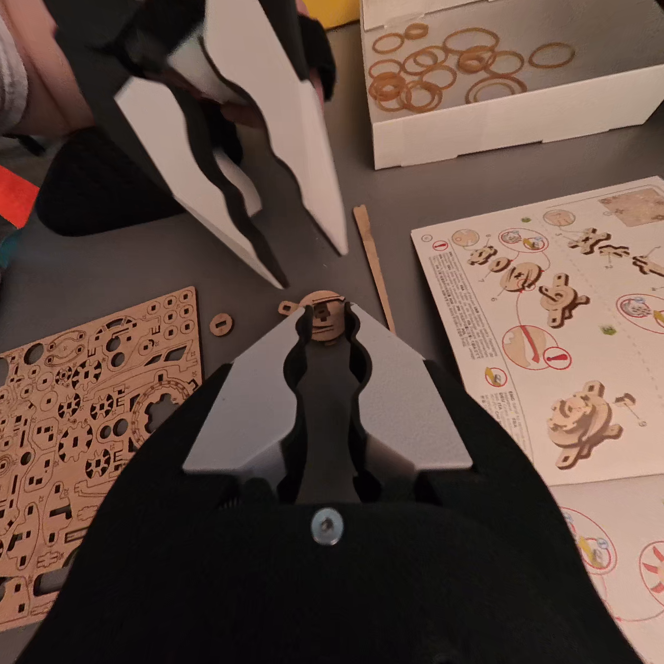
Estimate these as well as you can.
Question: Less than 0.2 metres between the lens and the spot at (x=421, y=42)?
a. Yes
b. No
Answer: b

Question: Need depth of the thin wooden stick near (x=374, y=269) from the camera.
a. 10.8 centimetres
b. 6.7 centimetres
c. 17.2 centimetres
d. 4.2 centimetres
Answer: c

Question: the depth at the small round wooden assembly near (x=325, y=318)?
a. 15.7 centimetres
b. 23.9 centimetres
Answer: a

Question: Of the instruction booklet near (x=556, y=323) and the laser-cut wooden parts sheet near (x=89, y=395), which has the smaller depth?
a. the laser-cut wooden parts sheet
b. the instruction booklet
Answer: b

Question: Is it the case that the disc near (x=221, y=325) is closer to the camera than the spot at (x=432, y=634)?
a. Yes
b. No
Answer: b

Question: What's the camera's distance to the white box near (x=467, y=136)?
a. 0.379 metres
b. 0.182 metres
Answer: b

